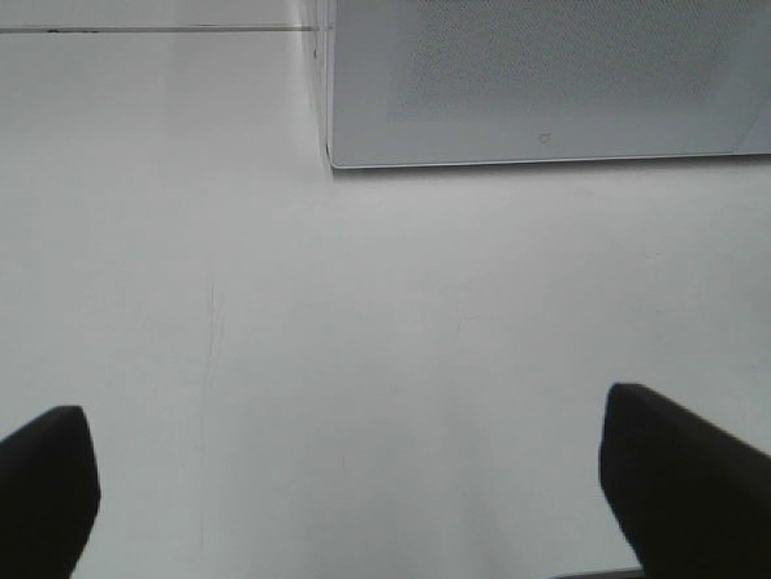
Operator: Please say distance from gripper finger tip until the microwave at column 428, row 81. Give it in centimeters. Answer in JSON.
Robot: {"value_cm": 39.7}
